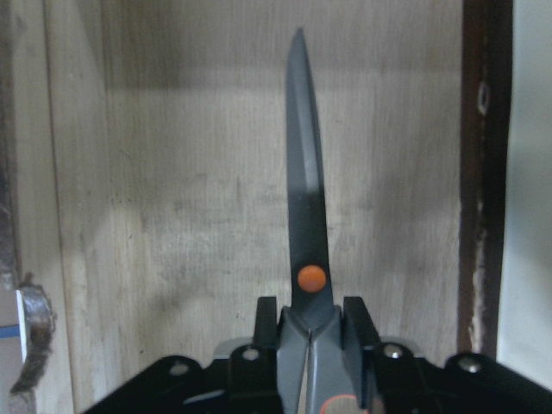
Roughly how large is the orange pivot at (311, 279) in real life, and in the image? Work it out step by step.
True span ≈ 1.0 cm
Opposite edges: (297, 279), (326, 279)
Span in the image = 326 - 297 = 29 px
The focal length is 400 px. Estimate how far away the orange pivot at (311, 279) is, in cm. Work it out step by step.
Distance from the camera = focal length × true span / span in the image = 400 × 1.0 / 29 = 13.8 cm
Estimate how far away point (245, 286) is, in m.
0.22
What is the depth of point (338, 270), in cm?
21.7
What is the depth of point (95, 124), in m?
0.18
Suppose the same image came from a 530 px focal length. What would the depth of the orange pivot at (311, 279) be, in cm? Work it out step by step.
Distance from the camera = focal length × true span / span in the image = 530 × 1.0 / 29 = 18.3 cm
